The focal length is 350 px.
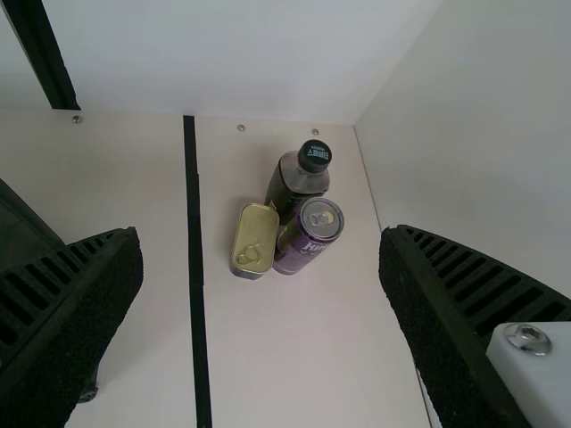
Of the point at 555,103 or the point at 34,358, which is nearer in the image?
the point at 34,358

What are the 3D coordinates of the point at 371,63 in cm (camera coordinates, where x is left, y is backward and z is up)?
(-13.5, -55.3, 23.7)

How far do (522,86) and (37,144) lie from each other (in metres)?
0.627

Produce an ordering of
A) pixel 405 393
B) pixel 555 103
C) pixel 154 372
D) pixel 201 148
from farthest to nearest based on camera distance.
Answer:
pixel 201 148
pixel 405 393
pixel 154 372
pixel 555 103

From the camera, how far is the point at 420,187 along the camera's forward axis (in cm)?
51.7

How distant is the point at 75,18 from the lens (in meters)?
0.415

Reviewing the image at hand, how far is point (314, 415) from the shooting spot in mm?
455

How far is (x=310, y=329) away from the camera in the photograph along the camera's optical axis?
50.1 cm

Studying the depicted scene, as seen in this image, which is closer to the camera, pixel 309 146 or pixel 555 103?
pixel 555 103

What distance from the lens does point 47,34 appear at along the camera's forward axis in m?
0.428

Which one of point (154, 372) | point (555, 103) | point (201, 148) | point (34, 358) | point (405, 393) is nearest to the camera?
point (34, 358)

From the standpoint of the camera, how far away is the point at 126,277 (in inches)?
3.90

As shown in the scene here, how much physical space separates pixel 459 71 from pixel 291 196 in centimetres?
26.7

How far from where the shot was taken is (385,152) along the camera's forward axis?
1.958 ft

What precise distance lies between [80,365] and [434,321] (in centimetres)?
7.8

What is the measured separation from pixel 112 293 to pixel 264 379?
0.415 meters

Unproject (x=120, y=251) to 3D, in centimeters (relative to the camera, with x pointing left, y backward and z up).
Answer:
(4.6, -9.6, -1.0)

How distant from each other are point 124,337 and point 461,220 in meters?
0.450

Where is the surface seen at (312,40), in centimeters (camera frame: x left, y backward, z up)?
(-3.8, -49.7, 24.6)

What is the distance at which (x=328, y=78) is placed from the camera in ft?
1.863

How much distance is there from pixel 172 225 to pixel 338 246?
26.0 centimetres

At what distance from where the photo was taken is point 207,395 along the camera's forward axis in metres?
0.431

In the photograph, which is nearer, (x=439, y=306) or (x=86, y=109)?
(x=439, y=306)
